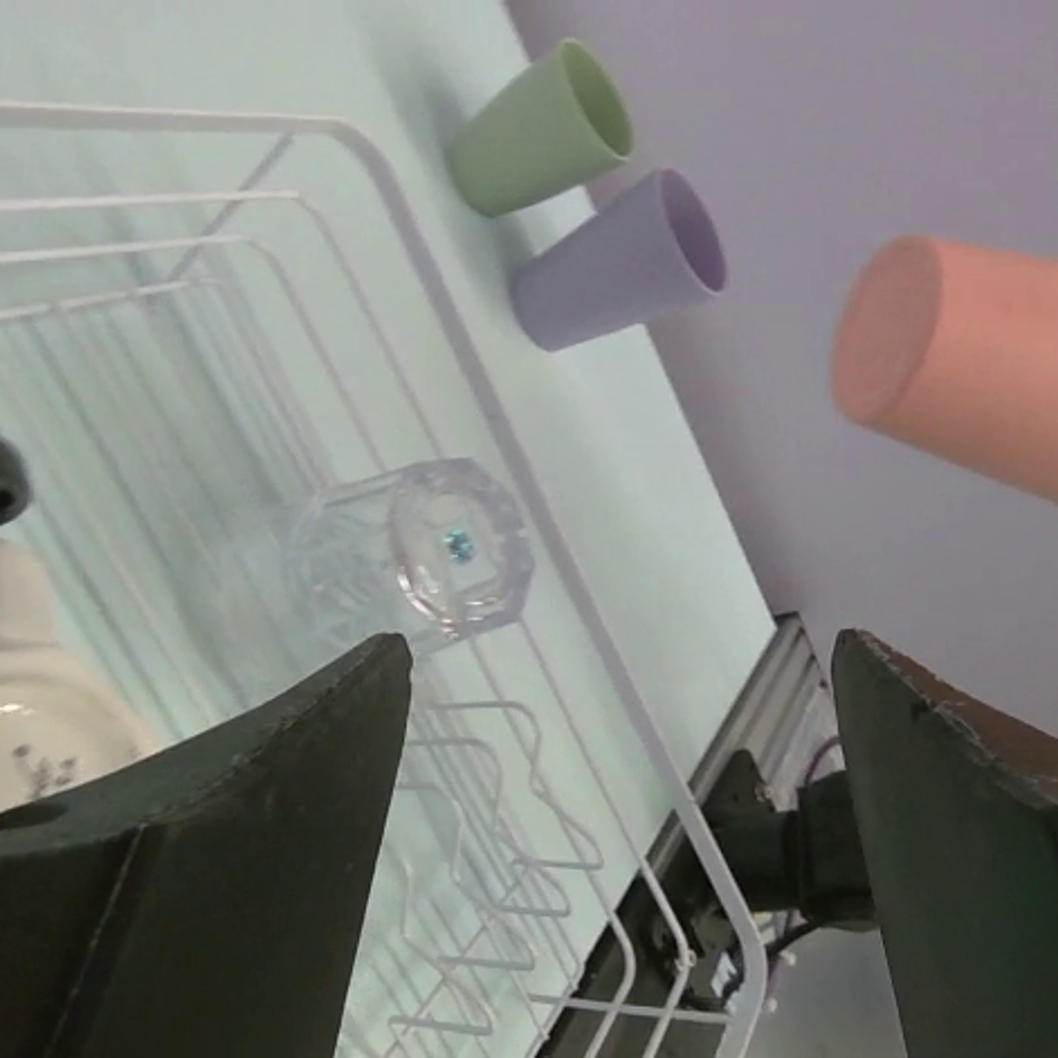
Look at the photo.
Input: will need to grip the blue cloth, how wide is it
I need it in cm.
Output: Not in view
